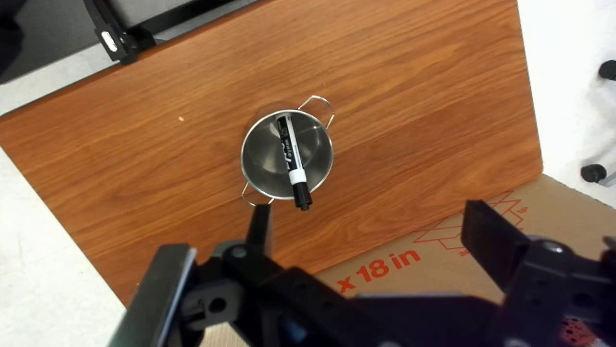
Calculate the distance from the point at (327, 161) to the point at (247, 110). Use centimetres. 11.3 cm.
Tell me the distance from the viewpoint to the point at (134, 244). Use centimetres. 45.5 cm.
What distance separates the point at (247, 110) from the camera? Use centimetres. 41.3 cm.
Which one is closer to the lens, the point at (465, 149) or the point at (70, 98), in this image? The point at (70, 98).
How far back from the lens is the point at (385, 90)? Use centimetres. 42.7 cm.
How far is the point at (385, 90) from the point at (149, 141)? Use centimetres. 28.5 cm.
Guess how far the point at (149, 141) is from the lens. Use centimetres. 41.1 cm.
